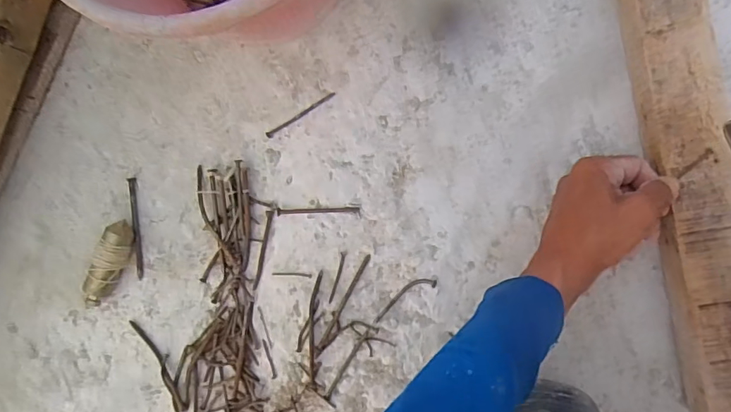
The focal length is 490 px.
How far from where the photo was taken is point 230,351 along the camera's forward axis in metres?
0.46

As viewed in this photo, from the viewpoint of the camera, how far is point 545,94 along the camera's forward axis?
1.422 ft

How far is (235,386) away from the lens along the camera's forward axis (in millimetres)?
453

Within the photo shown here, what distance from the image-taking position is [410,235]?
1.463 feet

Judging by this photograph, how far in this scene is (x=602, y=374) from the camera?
0.43m

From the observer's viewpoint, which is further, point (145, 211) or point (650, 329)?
point (145, 211)

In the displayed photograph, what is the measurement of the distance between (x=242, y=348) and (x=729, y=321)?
408mm

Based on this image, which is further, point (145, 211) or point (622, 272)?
point (145, 211)

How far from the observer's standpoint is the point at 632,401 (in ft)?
1.39

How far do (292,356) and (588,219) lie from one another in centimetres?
27.8

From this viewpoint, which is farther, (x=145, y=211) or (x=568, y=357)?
(x=145, y=211)

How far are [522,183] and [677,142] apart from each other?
0.12 metres

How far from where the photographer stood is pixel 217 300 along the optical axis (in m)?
0.47

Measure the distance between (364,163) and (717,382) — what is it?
1.105ft

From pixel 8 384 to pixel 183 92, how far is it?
0.32m

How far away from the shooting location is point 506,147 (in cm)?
43.6

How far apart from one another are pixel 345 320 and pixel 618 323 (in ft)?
0.79

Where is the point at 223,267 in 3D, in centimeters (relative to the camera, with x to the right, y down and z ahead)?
(-13.2, 5.7, 46.3)

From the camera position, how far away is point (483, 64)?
1.460 ft

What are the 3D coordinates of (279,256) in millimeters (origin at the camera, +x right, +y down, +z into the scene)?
(-79, 47, 458)

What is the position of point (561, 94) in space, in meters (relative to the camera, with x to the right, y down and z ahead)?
(0.173, -0.098, 0.432)
